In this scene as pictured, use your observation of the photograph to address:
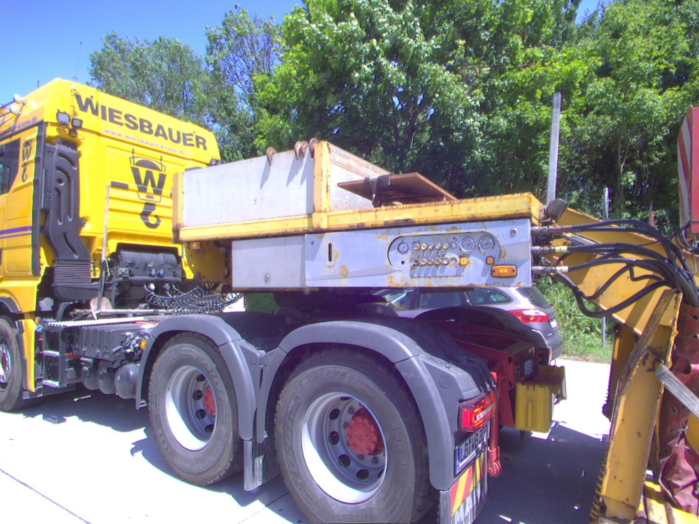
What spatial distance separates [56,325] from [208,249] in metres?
2.34

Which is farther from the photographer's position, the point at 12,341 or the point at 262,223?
the point at 12,341

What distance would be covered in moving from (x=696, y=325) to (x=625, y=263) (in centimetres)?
39

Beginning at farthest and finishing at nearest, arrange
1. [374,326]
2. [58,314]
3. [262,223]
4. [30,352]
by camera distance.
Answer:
[58,314], [30,352], [374,326], [262,223]

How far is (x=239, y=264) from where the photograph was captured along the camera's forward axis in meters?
3.50

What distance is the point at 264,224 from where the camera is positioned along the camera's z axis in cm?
266

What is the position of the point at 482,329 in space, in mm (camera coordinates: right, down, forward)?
(1125, 544, 3558)

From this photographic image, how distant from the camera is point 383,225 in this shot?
7.73 feet

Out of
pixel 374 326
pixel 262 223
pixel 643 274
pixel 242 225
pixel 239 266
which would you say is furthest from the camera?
pixel 374 326

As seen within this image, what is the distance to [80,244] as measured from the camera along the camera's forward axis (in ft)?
16.1

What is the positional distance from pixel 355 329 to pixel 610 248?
8.17ft

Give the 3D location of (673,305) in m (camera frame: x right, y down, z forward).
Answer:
(1.50, 0.20, 1.93)

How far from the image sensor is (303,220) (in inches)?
97.7

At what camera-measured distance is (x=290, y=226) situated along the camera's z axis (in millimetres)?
2516

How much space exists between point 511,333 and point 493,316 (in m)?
0.20

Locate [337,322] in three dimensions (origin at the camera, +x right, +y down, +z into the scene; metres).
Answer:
(-0.10, 0.47, 3.46)

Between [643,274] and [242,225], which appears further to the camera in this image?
[242,225]

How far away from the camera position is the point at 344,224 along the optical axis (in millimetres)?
2331

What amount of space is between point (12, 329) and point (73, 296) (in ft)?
2.41

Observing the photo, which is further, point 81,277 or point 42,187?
point 81,277

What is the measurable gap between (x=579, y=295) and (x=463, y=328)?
1691 mm

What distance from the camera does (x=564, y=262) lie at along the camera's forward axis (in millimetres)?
2052

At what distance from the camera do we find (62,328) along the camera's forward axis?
426 cm
